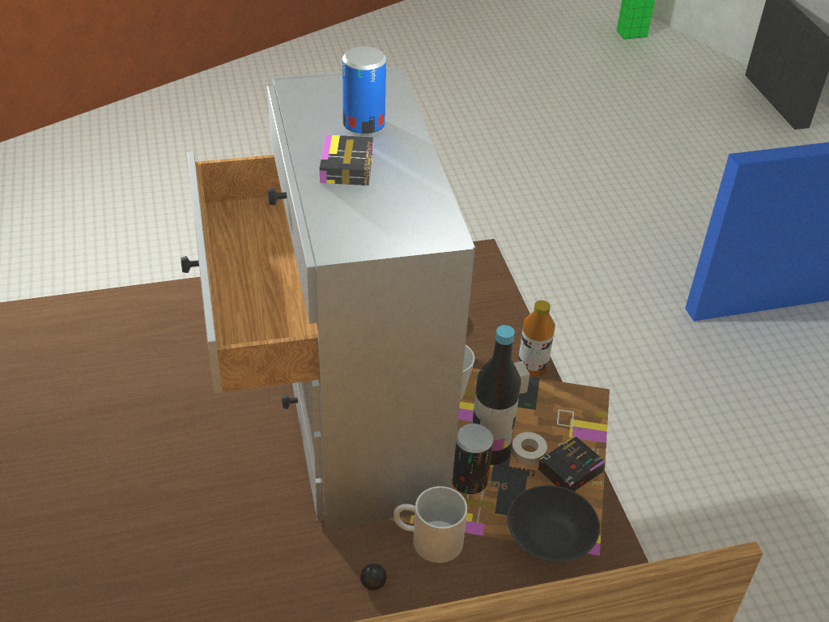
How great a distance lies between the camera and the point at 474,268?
7.706 feet

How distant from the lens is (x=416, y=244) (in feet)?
4.82

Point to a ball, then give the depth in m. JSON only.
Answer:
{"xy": [373, 577], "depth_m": 1.713}

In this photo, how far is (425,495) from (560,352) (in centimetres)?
134.8

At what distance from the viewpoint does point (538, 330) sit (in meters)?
2.04

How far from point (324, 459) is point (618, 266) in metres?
1.86

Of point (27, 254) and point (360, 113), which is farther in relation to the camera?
point (27, 254)

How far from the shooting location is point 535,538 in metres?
1.82

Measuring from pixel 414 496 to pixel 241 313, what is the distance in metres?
0.43

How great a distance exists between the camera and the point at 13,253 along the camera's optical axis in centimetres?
328.0

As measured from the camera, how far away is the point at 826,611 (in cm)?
245.6

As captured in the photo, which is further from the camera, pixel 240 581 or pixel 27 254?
pixel 27 254

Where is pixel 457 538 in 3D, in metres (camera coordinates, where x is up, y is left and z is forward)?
(-0.375, -0.070, 1.754)

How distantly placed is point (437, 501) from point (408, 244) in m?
0.54

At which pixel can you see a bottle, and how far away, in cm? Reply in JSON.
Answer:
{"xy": [499, 395], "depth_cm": 181.6}

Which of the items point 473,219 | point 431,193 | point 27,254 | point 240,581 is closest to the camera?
point 431,193

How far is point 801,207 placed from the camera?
9.682 feet

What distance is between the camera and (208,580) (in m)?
1.74

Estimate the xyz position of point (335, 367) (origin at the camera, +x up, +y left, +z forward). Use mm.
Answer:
(-83, 116, 1564)
